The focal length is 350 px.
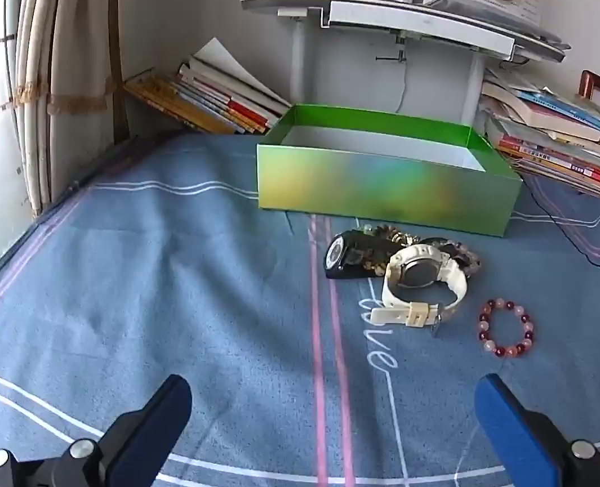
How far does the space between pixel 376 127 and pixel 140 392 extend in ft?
1.503

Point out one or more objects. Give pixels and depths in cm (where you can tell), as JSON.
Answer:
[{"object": "black watch", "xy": [346, 256], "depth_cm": 26.7}, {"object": "pale bead bracelet", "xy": [467, 256]}, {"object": "white watch", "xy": [422, 281], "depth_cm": 26.6}, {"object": "open green box", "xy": [389, 191], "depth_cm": 33.7}]

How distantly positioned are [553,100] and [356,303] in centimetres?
47.6

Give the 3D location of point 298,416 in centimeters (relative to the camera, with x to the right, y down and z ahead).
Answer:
(-0.2, 9.8, 17.9)

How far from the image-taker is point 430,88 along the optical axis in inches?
25.57

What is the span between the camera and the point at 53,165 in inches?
14.78

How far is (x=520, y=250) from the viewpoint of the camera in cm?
32.3

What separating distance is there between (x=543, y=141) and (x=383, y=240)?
16.17 inches

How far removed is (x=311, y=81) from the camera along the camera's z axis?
660mm

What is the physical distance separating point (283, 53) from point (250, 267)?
53.0 cm

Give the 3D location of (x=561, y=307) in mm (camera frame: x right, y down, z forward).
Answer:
(241, 54, 251)

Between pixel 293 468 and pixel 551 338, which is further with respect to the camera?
pixel 551 338

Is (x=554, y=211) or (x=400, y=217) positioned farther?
(x=554, y=211)

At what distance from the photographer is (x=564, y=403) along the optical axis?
17.0 centimetres

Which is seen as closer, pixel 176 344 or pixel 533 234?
pixel 176 344

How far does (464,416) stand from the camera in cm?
17.4

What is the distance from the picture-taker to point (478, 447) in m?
0.156

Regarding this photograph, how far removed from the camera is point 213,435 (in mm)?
168
